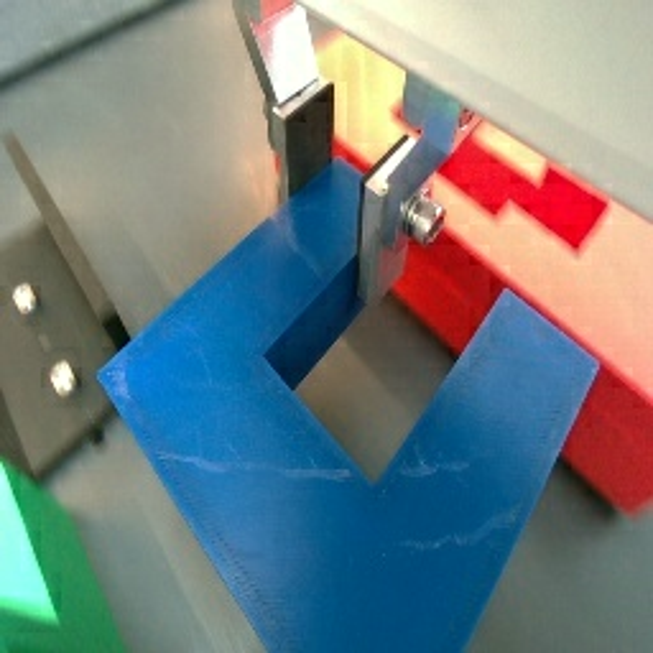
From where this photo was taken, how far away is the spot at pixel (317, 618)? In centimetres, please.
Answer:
8.7 centimeters
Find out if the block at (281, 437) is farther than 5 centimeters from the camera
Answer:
yes
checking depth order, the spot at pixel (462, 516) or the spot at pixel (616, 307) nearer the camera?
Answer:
the spot at pixel (462, 516)
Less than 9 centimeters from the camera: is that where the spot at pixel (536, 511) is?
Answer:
no
